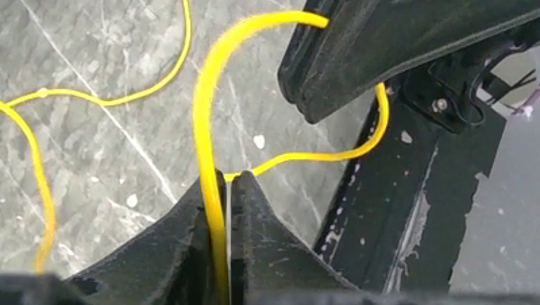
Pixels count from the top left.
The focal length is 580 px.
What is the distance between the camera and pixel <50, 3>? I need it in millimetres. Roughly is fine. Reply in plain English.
About 403 millimeters from the camera.
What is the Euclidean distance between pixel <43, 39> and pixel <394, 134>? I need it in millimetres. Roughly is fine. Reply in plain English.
Estimated: 289 millimeters.
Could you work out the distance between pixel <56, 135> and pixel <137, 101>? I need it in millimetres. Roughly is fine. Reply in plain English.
Approximately 61 millimeters.
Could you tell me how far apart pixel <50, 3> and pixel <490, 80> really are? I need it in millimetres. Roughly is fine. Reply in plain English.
It comes to 391 millimeters.
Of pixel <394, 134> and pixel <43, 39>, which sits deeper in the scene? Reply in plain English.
Pixel <394, 134>, it's more distant.
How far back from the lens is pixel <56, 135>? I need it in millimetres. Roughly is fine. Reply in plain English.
Roughly 386 millimeters.
